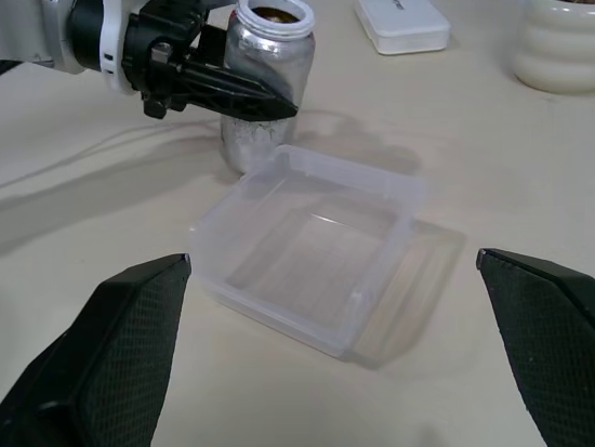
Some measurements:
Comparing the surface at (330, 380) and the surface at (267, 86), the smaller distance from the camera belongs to the surface at (330, 380).
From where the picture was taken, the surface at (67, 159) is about 38.0 centimetres away.
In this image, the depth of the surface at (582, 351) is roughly 6.7 centimetres.
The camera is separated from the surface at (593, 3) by 39.9 centimetres.
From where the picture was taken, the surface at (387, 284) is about 25.8 centimetres away.
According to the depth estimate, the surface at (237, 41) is 26.1 centimetres from the camera.
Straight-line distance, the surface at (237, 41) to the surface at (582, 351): 24.8 centimetres.
